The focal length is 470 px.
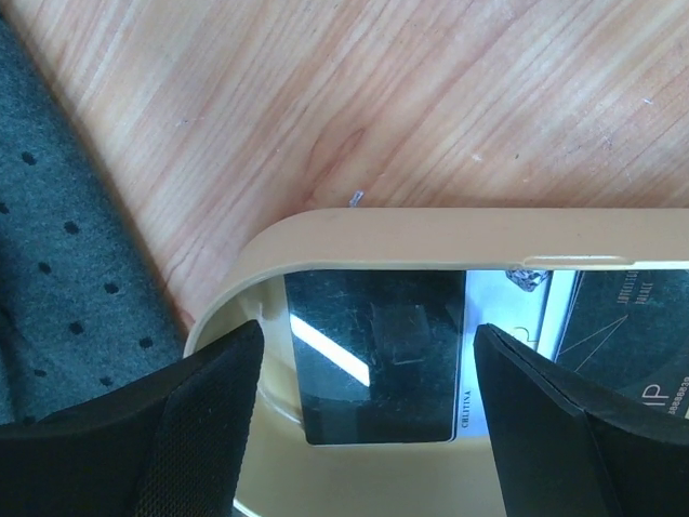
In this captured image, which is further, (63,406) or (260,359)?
(63,406)

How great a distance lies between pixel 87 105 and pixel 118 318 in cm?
6.4

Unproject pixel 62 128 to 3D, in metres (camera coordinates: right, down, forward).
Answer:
(-0.076, -0.035, 0.129)

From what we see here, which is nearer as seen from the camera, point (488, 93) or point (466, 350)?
point (488, 93)

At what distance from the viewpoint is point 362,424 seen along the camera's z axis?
0.559 feet

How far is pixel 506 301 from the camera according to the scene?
0.482ft

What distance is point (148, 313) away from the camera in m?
0.152

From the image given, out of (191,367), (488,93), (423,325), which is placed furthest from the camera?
(423,325)

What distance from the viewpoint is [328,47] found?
4.89 inches

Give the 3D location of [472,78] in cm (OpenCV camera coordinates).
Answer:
(3.5, -4.9, 12.6)

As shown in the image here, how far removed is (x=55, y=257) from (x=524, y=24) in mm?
149

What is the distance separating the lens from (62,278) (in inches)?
5.86

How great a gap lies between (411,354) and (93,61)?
12.7 centimetres

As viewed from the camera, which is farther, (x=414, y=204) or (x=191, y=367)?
(x=414, y=204)

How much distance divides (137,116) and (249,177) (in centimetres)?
3.5

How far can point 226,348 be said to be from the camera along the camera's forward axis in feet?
0.374

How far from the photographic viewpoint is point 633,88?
12.5cm

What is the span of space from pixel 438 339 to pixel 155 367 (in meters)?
0.095

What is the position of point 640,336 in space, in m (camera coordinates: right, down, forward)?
(0.099, 0.026, 0.149)

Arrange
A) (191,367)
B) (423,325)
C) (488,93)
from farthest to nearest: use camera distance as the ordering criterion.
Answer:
(423,325), (488,93), (191,367)

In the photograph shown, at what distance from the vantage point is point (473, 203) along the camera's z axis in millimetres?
142

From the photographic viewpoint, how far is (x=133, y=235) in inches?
5.96

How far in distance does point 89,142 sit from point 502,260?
120mm
